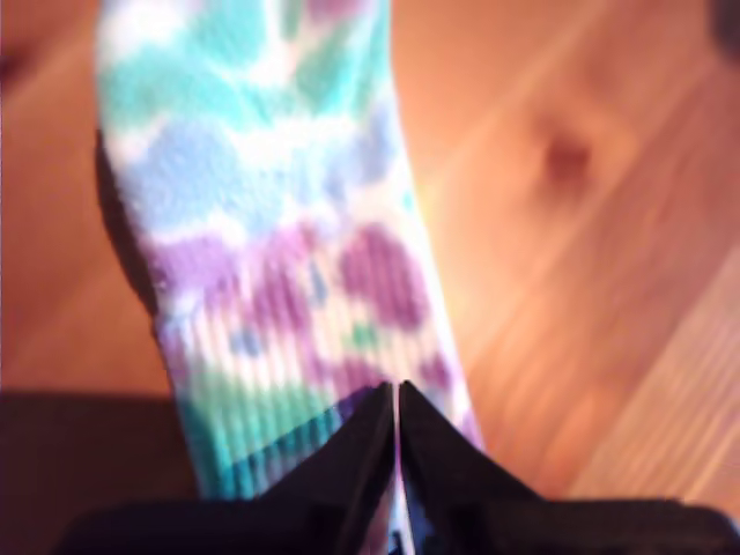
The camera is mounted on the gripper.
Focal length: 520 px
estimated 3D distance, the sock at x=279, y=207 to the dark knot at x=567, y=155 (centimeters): 9.6
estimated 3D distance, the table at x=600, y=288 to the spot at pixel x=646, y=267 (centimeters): 1.9
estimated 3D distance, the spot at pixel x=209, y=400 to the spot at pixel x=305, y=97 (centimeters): 8.3
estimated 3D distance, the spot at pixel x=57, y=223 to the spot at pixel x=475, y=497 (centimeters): 12.2
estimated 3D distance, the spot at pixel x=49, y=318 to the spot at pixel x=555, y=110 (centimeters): 15.9
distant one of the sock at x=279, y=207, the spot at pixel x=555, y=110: spot at pixel x=555, y=110
